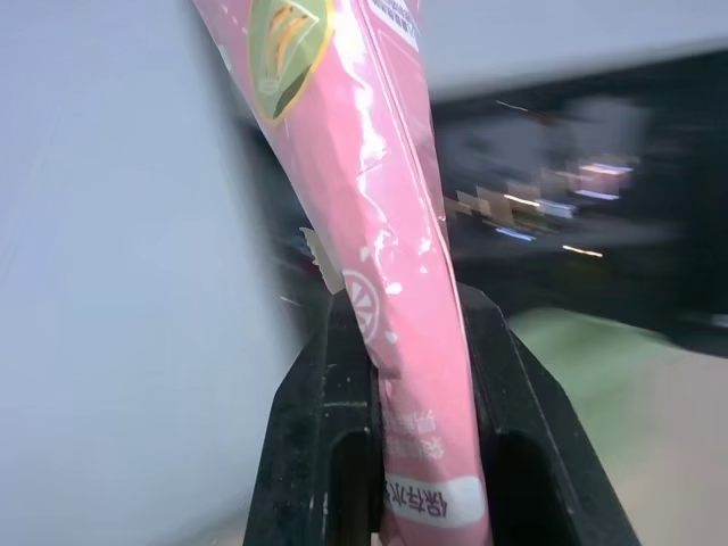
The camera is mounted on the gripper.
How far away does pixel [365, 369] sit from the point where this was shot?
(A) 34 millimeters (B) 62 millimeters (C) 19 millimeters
(B)
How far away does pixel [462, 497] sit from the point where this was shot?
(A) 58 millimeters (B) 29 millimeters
(A)
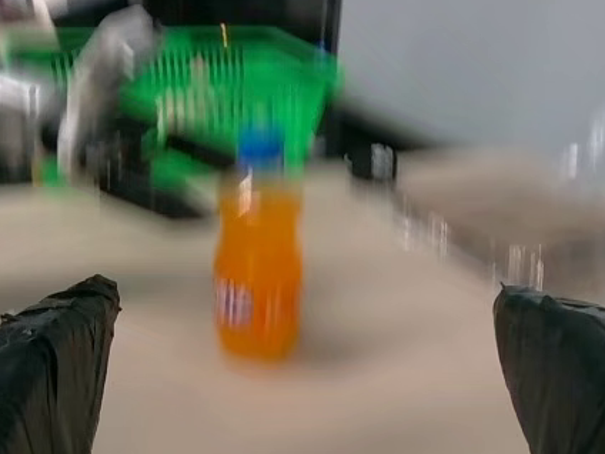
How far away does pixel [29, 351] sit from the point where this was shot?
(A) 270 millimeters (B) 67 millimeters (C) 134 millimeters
(B)
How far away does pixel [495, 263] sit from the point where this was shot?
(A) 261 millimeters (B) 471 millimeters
(B)
